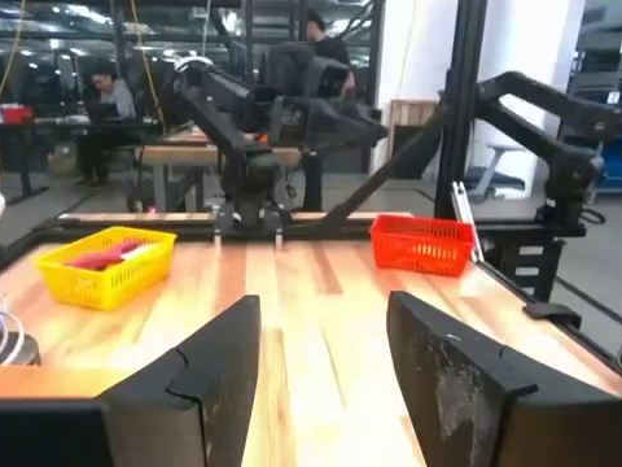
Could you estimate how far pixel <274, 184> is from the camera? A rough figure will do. It's 30 inches away.
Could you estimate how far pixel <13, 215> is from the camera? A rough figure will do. It's 134 inches away.
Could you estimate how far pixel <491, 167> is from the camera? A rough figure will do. It's 139 inches away.
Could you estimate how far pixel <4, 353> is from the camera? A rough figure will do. It's 15 inches away.
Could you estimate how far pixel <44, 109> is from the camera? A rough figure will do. It's 159 inches away.
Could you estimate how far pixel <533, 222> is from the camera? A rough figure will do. It's 33 inches away.
